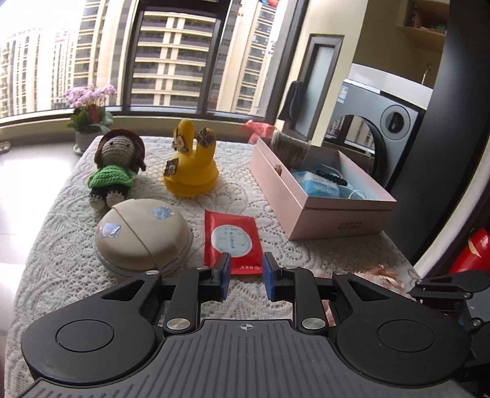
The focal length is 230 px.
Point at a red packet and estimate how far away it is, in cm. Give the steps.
Pixel: (232, 234)
Opposite edges: (205, 242), (260, 242)
Size in the image = 260 - 205 = 55 px
Actual size ≈ 6.6 cm
Distance from the camera = focal length × actual size / size in the image = 230 × 6.6 / 55 = 27.6 cm
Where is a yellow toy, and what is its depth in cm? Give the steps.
Pixel: (191, 173)
Opposite edges: (185, 196), (201, 129)
Size in the image = √((201 - 185)² + (196 - 129)²) = 69 px
Actual size ≈ 9.9 cm
Distance from the camera = focal length × actual size / size in the image = 230 × 9.9 / 69 = 33.0 cm
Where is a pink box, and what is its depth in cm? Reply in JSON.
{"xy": [305, 217], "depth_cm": 27.6}
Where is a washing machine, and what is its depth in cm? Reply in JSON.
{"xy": [380, 108], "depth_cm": 99.1}
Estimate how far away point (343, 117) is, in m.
1.22
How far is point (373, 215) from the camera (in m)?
0.32
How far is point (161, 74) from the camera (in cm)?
160.0
